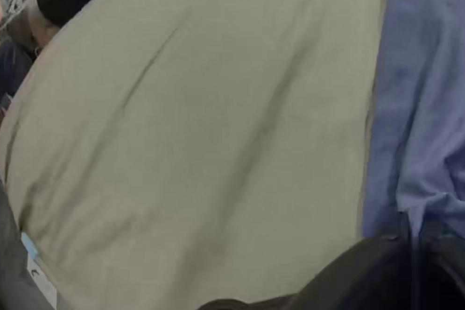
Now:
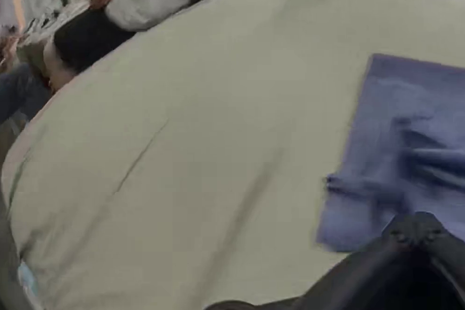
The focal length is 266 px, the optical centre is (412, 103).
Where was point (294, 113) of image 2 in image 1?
[318, 1]
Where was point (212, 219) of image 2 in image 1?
[239, 103]
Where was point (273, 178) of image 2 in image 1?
[305, 56]
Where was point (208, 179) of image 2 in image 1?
[231, 67]
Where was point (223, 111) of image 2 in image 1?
[239, 7]
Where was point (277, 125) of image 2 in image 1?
[301, 12]
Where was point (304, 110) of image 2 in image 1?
out of view
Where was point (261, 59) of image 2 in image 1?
out of view
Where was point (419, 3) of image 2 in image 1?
out of view
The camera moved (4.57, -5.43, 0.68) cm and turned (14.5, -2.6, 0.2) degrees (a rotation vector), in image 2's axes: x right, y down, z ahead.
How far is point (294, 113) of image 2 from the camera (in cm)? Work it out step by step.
In image 1: (318, 1)
Lens distortion: too large to triangulate
Estimated depth ≈ 30.0 cm
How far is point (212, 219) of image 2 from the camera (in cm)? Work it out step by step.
In image 1: (239, 103)
Lens distortion: too large to triangulate
Estimated depth ≈ 17.3 cm
